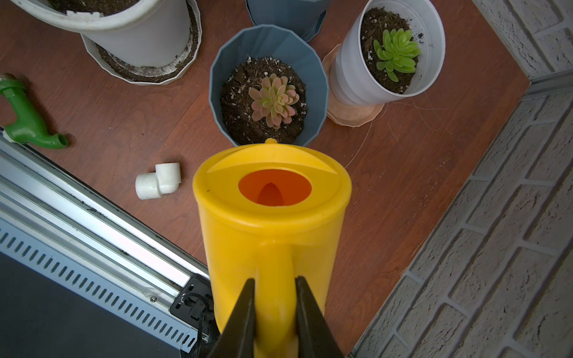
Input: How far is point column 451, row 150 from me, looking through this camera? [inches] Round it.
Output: Depth: 17 inches.
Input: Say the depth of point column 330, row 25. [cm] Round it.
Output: Somewhere near 36 centimeters.
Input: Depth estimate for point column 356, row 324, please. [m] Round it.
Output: Looks like 0.43 meters.
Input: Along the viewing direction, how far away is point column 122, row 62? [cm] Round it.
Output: It's 30 centimeters away.
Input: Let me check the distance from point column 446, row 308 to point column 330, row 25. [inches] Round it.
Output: Roughly 21 inches in a straight line.
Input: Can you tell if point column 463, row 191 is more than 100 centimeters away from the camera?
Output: no
